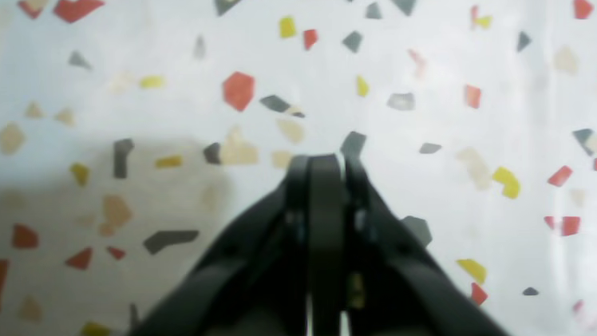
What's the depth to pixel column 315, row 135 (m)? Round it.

0.16m

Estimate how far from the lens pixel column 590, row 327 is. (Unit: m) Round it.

0.15m

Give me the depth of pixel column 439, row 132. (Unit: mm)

163mm

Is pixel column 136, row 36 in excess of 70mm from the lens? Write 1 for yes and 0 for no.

1

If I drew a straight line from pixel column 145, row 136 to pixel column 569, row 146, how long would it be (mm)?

159mm

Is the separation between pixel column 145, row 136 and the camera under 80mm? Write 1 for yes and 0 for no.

0

